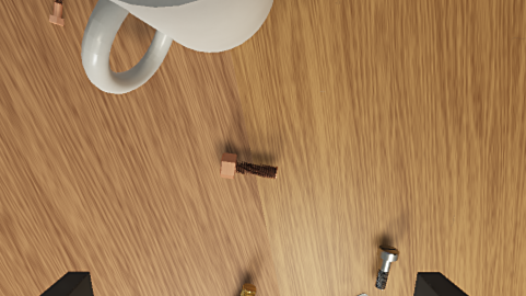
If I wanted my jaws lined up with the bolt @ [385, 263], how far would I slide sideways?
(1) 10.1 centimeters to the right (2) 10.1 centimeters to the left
1
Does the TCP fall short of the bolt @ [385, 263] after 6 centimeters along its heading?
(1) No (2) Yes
2
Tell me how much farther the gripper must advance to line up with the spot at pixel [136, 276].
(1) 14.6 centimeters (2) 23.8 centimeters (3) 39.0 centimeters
1
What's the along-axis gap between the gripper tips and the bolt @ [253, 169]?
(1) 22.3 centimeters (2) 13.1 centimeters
2
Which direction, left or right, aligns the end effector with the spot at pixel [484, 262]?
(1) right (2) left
1
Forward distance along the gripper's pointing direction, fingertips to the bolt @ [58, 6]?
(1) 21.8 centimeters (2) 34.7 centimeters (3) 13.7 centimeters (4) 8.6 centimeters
3
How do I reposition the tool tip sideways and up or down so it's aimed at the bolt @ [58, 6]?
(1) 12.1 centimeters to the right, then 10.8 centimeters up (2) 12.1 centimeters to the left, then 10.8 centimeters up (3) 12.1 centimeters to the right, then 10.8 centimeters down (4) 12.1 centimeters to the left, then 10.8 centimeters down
2
